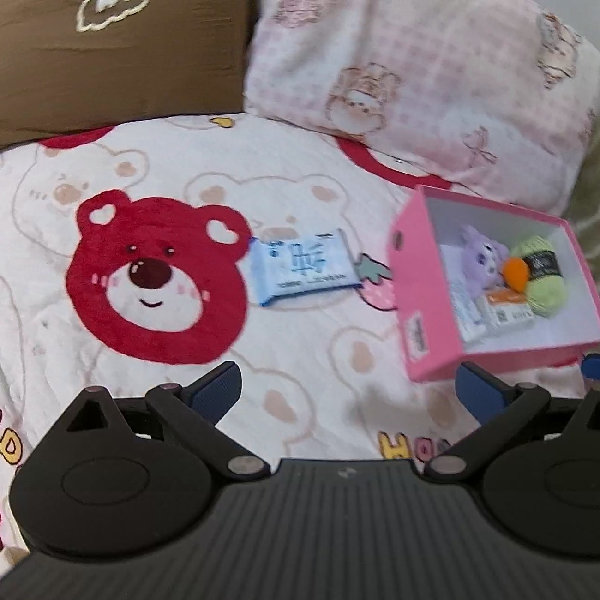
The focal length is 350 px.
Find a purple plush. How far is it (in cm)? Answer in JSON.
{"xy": [482, 261], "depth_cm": 45.4}
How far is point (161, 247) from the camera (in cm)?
36.1
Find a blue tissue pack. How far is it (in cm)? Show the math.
Location: (305, 266)
Endpoints: (247, 274), (351, 254)
Span in pixels = √((351 - 247)² + (274 - 254)²) = 106 px
Physical span ≈ 12.8 cm
Depth = focal length × physical span / span in pixels = 350 × 12.8 / 106 = 42.3 cm
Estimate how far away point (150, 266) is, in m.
0.346
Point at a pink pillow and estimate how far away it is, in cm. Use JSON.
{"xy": [424, 83], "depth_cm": 46.2}
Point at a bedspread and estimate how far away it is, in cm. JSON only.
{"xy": [295, 369], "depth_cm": 34.9}
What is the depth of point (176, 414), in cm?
7.7
